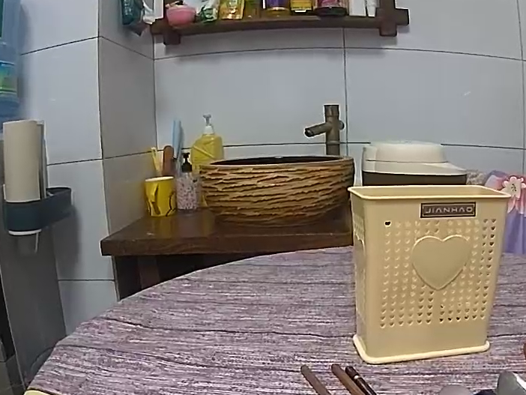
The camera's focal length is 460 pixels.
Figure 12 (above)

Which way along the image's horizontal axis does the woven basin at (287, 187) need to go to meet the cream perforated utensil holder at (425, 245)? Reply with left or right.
right
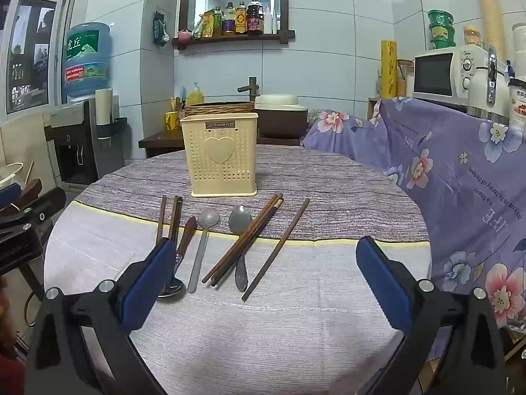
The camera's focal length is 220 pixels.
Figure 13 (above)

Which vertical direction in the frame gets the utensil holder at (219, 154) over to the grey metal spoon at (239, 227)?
down
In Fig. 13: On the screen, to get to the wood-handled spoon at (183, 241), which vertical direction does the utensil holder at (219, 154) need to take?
down
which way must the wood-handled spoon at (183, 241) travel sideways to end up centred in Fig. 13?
right
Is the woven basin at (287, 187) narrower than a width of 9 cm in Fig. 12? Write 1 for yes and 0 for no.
0
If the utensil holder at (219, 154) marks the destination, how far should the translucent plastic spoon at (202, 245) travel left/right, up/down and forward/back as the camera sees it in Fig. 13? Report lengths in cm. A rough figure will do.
right: 0, then up: 14, then forward: 11
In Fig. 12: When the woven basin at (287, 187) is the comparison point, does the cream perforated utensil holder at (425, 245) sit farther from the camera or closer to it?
closer
